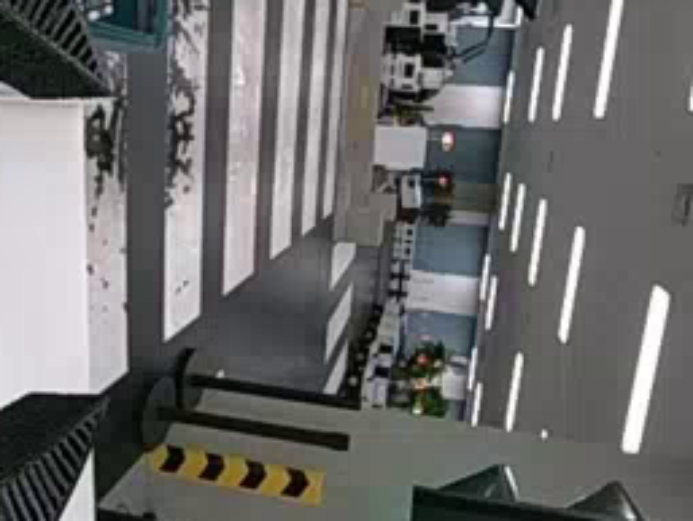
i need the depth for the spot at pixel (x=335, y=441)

around 245 cm

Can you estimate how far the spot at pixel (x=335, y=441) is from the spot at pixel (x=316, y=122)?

around 344 cm

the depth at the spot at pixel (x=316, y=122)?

around 524 cm

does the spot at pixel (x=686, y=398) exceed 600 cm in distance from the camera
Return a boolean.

false

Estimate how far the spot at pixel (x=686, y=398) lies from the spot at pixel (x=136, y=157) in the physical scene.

around 330 cm

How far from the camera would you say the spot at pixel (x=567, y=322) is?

around 639 cm

